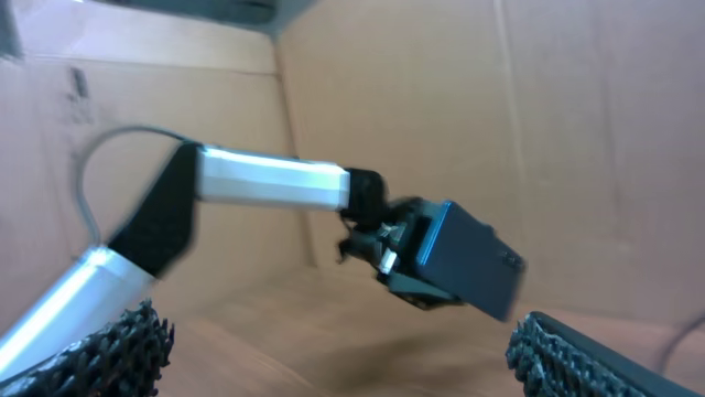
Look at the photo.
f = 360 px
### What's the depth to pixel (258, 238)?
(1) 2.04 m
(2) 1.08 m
2

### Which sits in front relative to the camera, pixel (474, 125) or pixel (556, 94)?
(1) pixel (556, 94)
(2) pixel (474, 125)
1

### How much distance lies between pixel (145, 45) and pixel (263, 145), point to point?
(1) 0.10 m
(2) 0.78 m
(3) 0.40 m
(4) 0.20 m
3

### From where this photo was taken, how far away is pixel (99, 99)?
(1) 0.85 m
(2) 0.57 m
1

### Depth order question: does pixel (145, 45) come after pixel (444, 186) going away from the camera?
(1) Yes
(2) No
1

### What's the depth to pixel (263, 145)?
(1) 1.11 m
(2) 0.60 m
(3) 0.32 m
1

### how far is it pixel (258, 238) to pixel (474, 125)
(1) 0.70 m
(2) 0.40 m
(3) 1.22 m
1

